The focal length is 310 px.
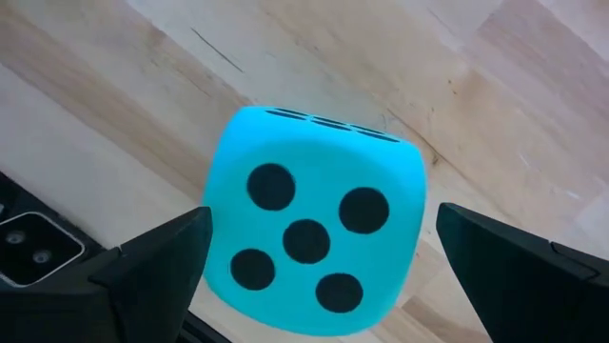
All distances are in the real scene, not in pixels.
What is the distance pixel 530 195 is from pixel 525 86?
0.203 ft

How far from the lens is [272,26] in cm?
17.3

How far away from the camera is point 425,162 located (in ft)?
0.590

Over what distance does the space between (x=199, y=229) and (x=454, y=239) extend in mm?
80

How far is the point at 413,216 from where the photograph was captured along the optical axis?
0.109 meters

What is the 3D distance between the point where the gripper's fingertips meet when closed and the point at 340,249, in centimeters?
1.1

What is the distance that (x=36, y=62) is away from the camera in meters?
0.191

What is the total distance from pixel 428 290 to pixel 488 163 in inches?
3.38

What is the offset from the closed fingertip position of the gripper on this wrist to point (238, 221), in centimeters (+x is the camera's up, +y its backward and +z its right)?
(0.0, -0.3, -3.4)

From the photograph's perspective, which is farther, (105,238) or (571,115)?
(105,238)

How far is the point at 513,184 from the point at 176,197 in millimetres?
203

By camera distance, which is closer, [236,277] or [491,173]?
[236,277]

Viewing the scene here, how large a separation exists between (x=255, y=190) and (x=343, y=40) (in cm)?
10.6

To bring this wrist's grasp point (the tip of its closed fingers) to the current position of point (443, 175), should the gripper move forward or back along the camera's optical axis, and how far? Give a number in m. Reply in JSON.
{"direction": "forward", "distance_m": 0.071}

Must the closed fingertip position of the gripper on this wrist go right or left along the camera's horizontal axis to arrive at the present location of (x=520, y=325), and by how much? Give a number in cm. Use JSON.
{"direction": "right", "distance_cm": 4.1}

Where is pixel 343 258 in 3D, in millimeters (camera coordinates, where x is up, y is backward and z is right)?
(-32, -113, 15)

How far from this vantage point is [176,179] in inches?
7.78

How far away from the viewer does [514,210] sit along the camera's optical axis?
0.592ft

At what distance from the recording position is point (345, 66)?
0.174 metres

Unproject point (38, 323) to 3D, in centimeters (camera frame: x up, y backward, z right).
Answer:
(-2.2, -4.5, -3.8)

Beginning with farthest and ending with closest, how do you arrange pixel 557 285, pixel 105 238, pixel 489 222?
pixel 105 238, pixel 489 222, pixel 557 285

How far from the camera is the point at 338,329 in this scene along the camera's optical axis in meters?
0.119

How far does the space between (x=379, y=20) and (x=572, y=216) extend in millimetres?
157

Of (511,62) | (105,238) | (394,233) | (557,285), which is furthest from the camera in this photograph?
(105,238)

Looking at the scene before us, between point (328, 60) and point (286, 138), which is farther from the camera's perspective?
point (328, 60)

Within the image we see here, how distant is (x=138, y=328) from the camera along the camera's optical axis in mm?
68

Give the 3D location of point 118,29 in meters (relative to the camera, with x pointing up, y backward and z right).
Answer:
(0.083, -0.182, -0.109)
